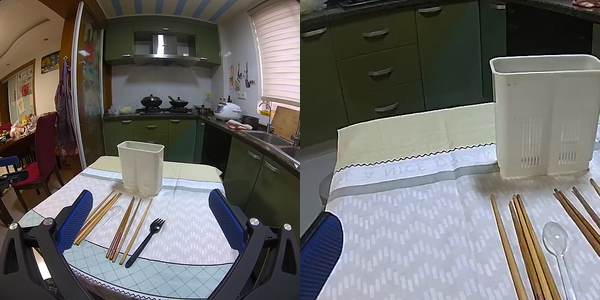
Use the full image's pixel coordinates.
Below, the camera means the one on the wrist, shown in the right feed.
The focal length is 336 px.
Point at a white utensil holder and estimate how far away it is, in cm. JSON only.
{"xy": [548, 117], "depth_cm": 42.4}
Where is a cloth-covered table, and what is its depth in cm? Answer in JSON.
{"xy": [402, 273], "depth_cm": 33.2}
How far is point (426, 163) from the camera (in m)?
0.514
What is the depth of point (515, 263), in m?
0.338
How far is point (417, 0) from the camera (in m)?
1.746
